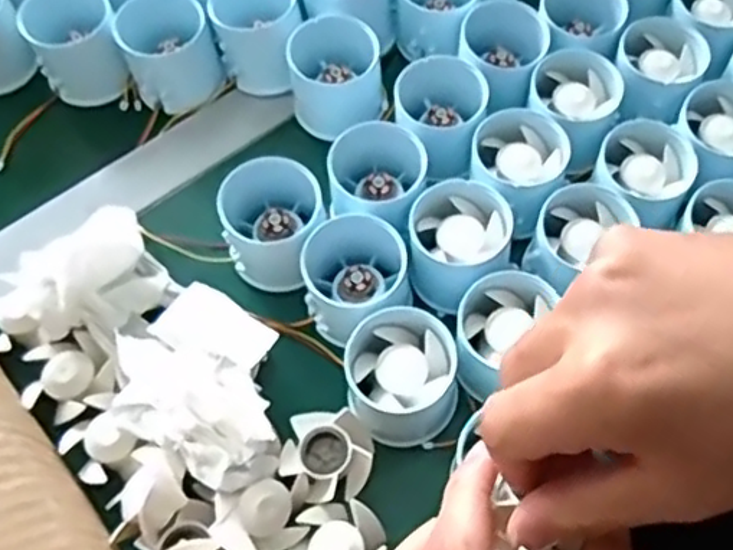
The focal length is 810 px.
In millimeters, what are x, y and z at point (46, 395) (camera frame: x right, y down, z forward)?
(-154, 58, 416)

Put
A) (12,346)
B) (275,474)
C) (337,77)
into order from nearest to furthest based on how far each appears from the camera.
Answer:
(275,474) < (12,346) < (337,77)

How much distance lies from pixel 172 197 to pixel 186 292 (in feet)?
0.27

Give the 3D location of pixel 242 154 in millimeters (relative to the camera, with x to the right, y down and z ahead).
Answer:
(-73, -72, 490)

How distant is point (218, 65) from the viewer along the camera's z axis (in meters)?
0.50

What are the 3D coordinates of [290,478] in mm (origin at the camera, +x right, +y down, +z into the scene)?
(-34, 94, 385)

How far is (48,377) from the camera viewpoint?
41.7cm

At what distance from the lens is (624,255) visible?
217 millimetres

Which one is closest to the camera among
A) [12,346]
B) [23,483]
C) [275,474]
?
[23,483]

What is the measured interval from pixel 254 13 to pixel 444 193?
0.18 meters

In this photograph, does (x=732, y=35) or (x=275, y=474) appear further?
(x=732, y=35)

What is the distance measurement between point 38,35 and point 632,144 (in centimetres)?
35.5

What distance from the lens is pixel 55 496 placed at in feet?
1.17

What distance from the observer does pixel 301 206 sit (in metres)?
0.45

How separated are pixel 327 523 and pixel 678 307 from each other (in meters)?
0.23

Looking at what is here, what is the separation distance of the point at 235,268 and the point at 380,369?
112 millimetres

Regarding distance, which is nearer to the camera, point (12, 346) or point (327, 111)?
point (12, 346)

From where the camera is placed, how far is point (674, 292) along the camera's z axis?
20.8 cm

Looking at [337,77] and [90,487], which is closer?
[90,487]

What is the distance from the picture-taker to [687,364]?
0.643 ft

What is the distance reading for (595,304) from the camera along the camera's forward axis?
211mm

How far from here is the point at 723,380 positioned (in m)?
0.20

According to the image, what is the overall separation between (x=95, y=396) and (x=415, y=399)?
0.514ft
